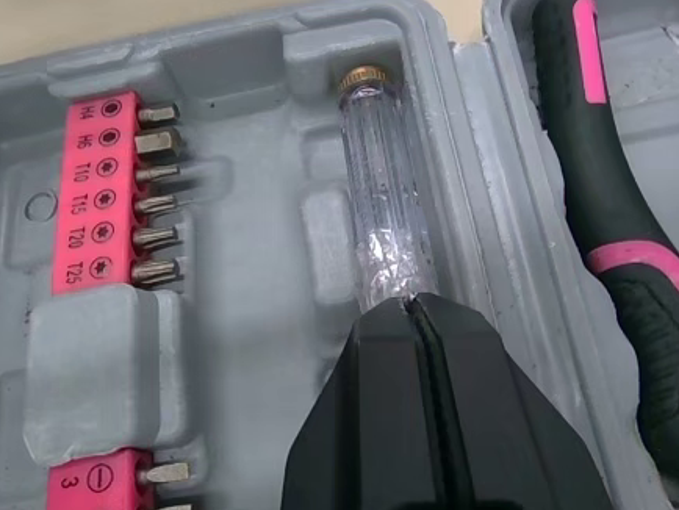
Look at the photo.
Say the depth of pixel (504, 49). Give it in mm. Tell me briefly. Measured from the camera, pixel (504, 49) is 126 millimetres away.
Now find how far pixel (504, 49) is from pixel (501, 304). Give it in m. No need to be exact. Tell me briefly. The distance from pixel (501, 304) to pixel (504, 49) is 0.05 metres.
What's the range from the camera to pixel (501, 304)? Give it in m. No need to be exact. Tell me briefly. Looking through the camera, pixel (501, 304) is about 0.11 metres away.
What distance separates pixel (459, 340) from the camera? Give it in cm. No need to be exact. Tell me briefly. Measured from the camera, pixel (459, 340) is 8 centimetres away.
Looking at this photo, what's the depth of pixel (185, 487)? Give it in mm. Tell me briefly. In this image, the depth of pixel (185, 487) is roughly 110 millimetres.
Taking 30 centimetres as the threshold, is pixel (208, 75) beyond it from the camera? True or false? False
